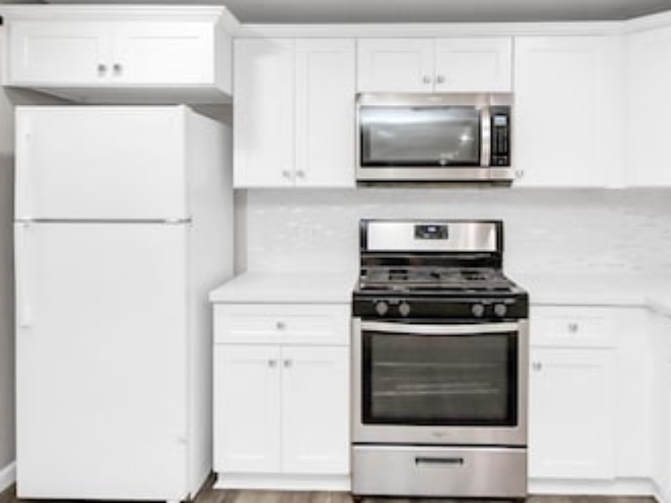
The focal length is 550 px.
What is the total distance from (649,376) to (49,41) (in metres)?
3.16

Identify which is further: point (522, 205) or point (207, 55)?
point (522, 205)

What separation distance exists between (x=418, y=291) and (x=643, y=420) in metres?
1.19

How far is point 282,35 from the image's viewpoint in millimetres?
2781

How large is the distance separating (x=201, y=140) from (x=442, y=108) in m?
1.18

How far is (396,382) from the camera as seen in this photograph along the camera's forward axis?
2.59m

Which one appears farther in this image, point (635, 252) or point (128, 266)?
point (635, 252)

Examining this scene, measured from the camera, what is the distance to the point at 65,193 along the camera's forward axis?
8.01ft

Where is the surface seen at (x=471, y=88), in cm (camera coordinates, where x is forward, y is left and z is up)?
(272, -71, 85)

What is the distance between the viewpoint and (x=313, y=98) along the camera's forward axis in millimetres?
2819

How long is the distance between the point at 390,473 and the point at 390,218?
1.31m

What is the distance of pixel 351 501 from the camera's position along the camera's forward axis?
2.66 meters

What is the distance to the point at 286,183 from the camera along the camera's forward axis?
2.90 meters

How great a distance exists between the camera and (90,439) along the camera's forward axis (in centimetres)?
259

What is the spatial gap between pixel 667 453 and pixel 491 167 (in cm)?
149

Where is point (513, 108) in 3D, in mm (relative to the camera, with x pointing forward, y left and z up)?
(2672, -910, 730)

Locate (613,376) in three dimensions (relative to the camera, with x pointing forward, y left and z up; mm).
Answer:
(2512, -1281, -561)

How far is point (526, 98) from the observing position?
2.71m

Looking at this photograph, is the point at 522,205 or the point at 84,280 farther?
the point at 522,205

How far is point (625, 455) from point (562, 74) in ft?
6.09

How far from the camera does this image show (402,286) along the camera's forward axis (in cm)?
261
